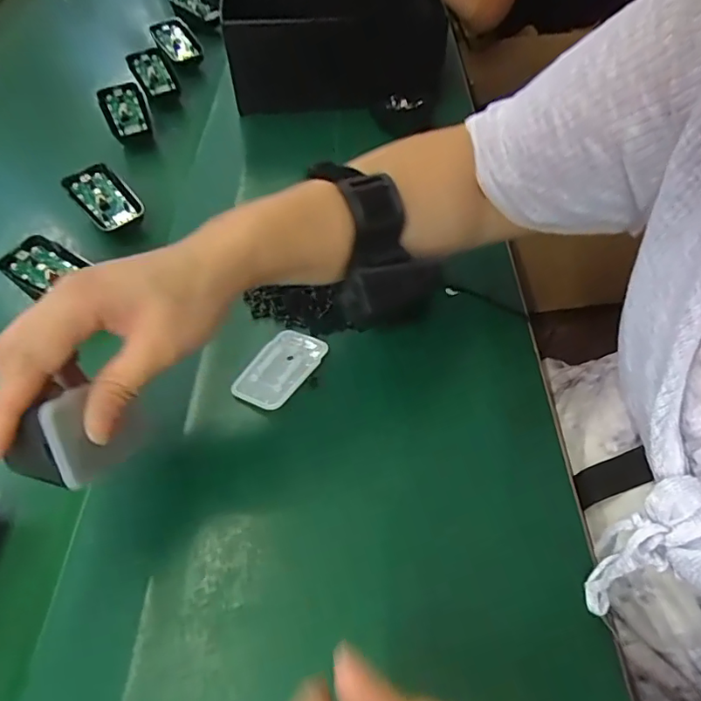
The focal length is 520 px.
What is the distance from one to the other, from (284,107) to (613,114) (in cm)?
41.8

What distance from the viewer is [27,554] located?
303 mm

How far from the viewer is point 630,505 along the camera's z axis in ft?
0.970

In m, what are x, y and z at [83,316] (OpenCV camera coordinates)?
(-0.119, -0.013, 0.243)

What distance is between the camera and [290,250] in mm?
302

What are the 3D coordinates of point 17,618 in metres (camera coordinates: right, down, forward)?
(-0.187, 0.152, 0.284)

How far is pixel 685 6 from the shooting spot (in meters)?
0.230

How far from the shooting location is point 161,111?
0.624m

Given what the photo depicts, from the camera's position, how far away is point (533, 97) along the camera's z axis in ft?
1.013

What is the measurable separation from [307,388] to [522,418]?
156mm

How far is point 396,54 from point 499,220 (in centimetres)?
32.4

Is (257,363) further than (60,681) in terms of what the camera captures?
Yes

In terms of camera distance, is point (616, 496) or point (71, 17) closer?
point (616, 496)

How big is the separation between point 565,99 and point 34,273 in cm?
38.2

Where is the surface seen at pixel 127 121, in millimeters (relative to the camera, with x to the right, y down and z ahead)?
(-226, -228, 577)

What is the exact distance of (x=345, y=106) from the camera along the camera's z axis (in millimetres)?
609

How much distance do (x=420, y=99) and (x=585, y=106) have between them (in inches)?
12.42

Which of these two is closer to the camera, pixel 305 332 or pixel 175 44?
pixel 305 332

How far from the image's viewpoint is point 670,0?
0.778ft

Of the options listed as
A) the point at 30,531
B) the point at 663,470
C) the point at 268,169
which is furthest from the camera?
the point at 268,169

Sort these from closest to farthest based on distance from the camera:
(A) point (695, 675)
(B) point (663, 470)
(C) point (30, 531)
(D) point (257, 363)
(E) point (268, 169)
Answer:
(B) point (663, 470)
(A) point (695, 675)
(C) point (30, 531)
(D) point (257, 363)
(E) point (268, 169)

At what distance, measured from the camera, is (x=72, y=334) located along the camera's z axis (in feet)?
0.793

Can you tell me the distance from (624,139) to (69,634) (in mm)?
389
